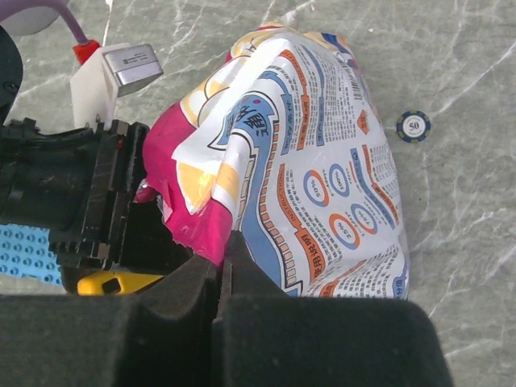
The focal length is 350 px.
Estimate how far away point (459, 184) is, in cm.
42.7
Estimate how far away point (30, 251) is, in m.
0.450
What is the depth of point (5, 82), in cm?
13.6
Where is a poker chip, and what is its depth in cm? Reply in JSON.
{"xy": [414, 125], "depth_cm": 42.7}
